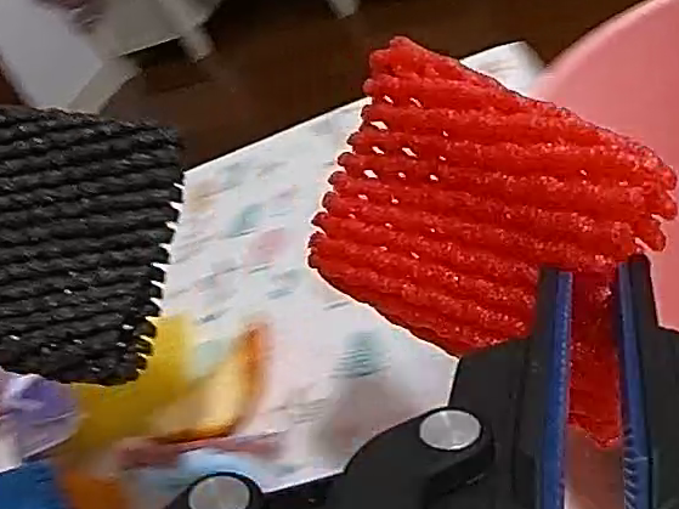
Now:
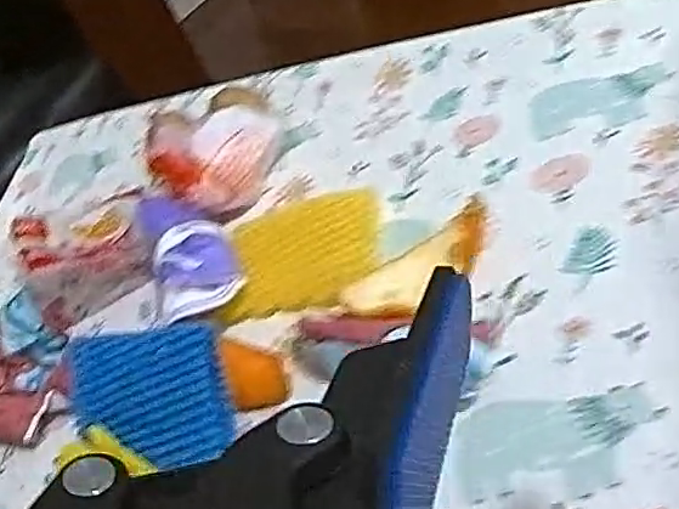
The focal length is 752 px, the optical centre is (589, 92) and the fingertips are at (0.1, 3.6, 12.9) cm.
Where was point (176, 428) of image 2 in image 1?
out of view
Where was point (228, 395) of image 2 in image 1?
out of view
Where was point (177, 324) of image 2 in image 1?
[30, 463]
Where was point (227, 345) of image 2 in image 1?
[70, 478]
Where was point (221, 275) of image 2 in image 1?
[61, 413]
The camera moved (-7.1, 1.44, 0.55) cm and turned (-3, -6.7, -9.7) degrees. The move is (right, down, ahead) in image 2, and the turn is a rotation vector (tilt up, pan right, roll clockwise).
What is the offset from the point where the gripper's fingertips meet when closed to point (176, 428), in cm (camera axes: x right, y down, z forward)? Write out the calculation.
Same point in image 1: out of view, so can't triangulate
Estimated depth ~ 22.2 cm
Right of the camera ~ -15.0 cm
Down from the camera ~ 12.2 cm
Offset = (right, down, depth) - fingertips = (-15.0, 12.2, 22.2) - (0.1, 3.6, 12.9) = (-15.1, 8.6, 9.3) cm
Would the fingertips close on that exact spot? no
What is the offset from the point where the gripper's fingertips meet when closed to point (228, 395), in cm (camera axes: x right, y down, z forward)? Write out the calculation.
Same point in image 1: out of view, so can't triangulate
Estimated depth ~ 23.4 cm
Right of the camera ~ -13.1 cm
Down from the camera ~ 11.0 cm
Offset = (right, down, depth) - fingertips = (-13.1, 11.0, 23.4) - (0.1, 3.6, 12.9) = (-13.2, 7.4, 10.5) cm
Would the fingertips close on that exact spot? no
